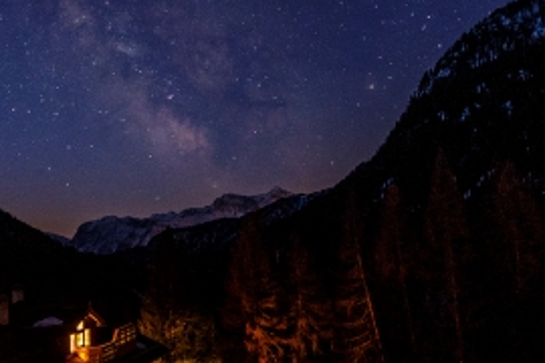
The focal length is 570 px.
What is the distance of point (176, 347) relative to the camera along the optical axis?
142 ft

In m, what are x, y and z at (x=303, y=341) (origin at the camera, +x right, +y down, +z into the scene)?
(2.27, 12.03, 41.88)

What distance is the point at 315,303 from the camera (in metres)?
41.4

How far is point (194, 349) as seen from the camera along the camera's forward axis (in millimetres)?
43529

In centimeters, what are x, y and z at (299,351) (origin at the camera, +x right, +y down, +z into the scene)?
(197, 1277, 4185)

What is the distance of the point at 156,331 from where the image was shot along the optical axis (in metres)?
44.0

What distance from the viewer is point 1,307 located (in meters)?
29.1

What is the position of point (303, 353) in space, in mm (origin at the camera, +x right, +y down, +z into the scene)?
(2264, 12904, 41784)

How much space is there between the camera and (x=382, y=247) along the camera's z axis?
132 feet

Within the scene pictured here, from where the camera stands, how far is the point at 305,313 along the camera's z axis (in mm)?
41773

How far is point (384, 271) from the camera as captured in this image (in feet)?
131

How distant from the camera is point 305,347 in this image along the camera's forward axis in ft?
137
